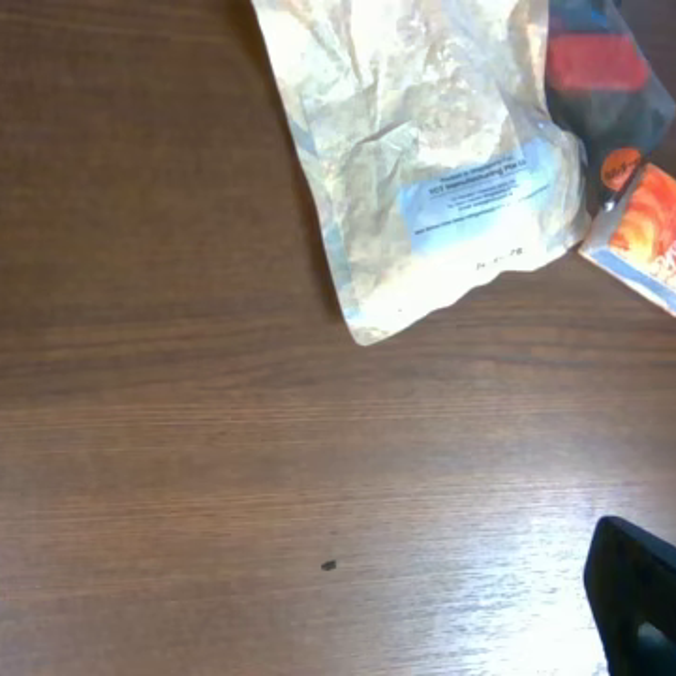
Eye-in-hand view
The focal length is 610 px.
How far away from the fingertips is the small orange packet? 0.299 m
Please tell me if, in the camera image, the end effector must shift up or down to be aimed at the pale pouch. up
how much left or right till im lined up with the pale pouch 0.068 m to the right
